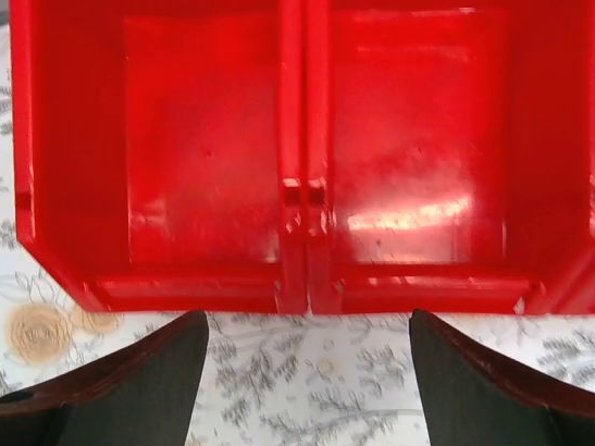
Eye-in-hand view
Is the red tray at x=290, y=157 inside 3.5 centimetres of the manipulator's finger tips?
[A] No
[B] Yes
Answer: [A]
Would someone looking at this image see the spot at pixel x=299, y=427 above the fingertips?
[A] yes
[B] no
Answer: [B]
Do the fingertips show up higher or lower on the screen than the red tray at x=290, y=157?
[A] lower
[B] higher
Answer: [A]
